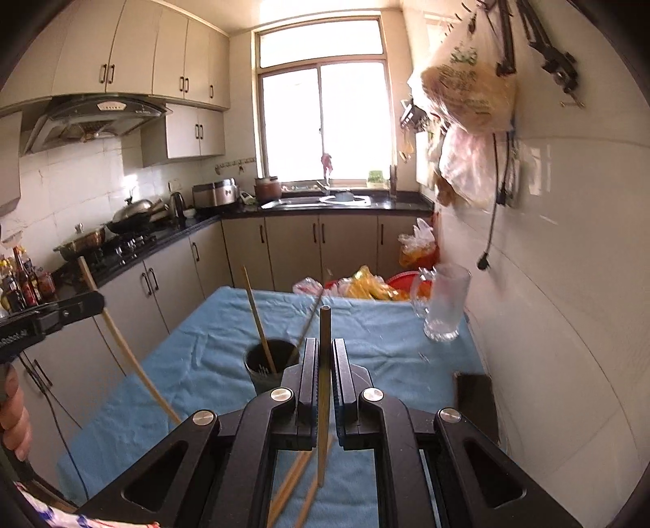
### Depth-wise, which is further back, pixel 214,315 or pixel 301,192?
pixel 301,192

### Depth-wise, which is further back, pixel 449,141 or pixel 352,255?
pixel 352,255

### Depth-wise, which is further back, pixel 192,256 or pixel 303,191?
pixel 303,191

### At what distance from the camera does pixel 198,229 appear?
1.45 meters

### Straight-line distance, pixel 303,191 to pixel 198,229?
0.95 meters

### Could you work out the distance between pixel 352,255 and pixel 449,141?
1.09 meters

